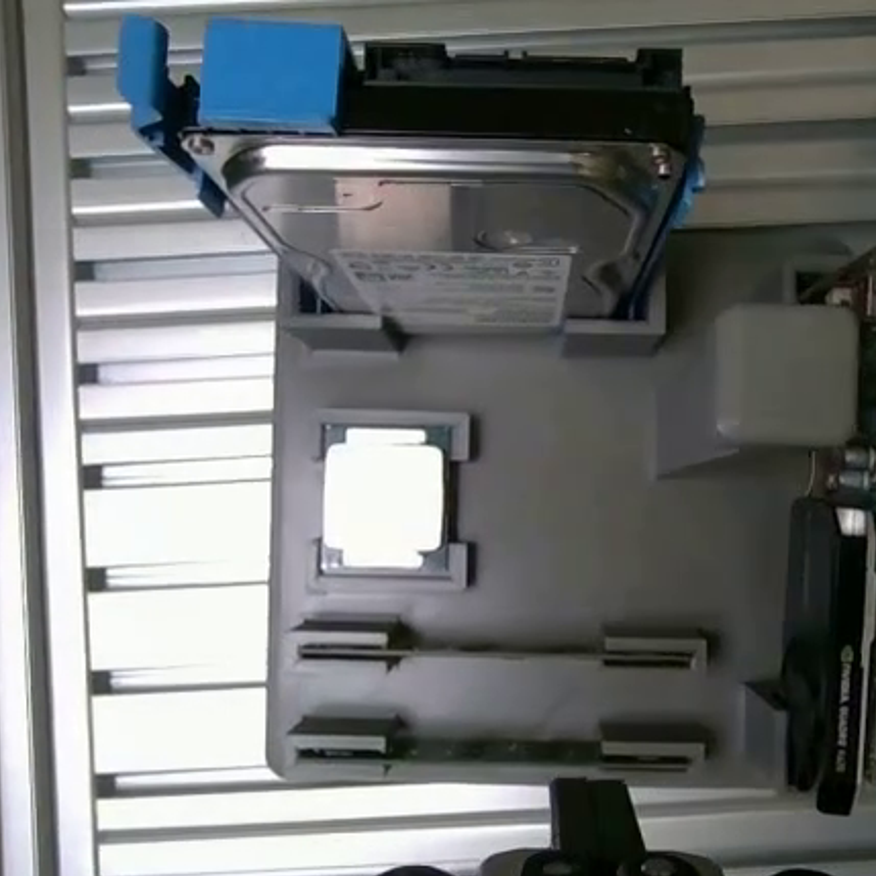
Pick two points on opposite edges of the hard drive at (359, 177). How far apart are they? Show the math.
Real size ≈ 10.9 cm
Edges: (178, 164), (687, 203)
Size in the image = √((687 - 178)² + (203 - 164)²) = 510 px
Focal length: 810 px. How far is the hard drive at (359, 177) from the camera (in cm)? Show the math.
Depth = focal length · real size / size in the image = 810 · 10.9 / 510 = 17.3 cm
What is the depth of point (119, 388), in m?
0.31
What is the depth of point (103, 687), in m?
0.31
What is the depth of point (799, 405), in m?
0.16
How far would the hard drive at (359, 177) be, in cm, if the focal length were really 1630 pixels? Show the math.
Depth = focal length · real size / size in the image = 1630 · 10.9 / 510 = 34.8 cm
